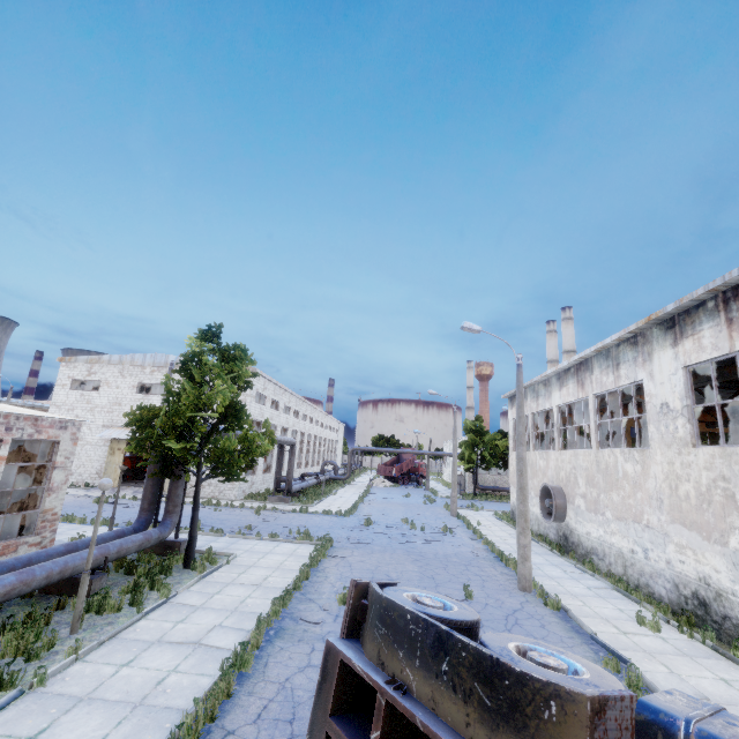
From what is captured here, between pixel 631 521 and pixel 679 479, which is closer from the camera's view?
pixel 679 479

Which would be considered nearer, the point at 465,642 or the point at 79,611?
the point at 465,642

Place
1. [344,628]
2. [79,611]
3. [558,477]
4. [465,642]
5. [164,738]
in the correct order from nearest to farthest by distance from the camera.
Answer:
[465,642] → [344,628] → [164,738] → [79,611] → [558,477]

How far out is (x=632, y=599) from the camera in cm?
1323

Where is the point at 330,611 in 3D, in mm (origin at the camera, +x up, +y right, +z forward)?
(-6997, -1119, 10688)

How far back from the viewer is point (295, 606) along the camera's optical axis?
35.7 feet

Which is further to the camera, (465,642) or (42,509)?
(42,509)

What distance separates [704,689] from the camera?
8039 mm

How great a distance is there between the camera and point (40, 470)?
13.3 metres

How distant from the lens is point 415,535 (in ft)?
70.7

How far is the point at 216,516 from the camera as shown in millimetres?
23422

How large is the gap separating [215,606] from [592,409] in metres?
17.5

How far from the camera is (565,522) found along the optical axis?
20.0 m

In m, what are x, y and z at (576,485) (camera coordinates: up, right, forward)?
(-5.96, 10.65, 18.98)

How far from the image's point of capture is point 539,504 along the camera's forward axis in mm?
21844

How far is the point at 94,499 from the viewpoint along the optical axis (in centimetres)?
2472

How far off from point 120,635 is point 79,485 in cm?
3025

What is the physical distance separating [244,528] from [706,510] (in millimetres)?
19791

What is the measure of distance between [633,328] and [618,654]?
429 inches

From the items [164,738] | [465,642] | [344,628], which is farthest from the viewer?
[164,738]

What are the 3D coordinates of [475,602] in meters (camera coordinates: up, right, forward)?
(-7.65, 3.47, 12.15)

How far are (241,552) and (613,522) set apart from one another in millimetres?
15972

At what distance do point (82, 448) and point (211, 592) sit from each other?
29538 mm
